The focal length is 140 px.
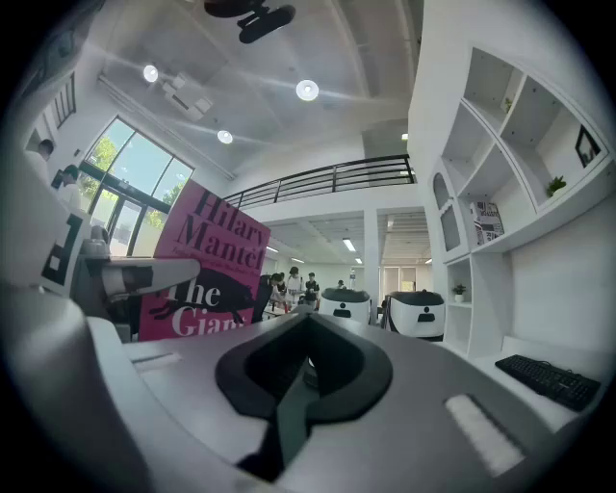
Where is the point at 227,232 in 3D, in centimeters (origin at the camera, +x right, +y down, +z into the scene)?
(-12.1, -1.3, 19.2)

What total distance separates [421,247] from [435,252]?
10.610 ft

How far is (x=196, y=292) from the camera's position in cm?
14.9

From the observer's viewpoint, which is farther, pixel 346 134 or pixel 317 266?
pixel 317 266

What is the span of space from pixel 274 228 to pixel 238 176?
2912mm

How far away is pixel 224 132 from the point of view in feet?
11.043

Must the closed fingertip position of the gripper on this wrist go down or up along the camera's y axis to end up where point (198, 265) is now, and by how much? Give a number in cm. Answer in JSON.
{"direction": "up", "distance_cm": 2.4}

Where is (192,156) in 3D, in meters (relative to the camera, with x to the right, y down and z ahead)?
(-4.236, -3.067, 3.889)

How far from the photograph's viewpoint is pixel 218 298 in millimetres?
172

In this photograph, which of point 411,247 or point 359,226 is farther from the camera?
point 411,247

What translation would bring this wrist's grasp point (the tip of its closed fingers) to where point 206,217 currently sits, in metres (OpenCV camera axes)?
(-0.131, -0.086, 0.059)

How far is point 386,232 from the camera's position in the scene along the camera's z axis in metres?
3.201

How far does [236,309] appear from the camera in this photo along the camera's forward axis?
0.635 ft

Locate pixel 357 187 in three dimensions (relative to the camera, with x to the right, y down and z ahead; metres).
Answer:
(0.927, -1.088, 2.713)

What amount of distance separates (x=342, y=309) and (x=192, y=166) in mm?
6206

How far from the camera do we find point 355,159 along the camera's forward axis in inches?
119.74

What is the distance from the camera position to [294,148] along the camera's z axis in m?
4.015

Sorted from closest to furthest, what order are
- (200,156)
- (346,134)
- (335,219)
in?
(335,219) → (346,134) → (200,156)

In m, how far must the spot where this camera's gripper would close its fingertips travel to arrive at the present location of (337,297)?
1.363

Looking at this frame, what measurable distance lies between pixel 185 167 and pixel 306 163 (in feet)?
14.269

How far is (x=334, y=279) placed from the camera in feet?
19.356

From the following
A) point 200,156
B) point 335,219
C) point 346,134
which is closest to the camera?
point 335,219

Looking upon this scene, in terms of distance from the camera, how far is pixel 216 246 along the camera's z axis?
177 millimetres

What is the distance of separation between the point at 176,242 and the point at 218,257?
59mm

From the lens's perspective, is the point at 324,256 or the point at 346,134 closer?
the point at 346,134

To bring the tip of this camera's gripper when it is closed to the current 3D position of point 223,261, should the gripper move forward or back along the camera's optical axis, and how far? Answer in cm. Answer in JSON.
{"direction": "forward", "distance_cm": 7.9}

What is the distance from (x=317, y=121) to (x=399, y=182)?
2830 mm
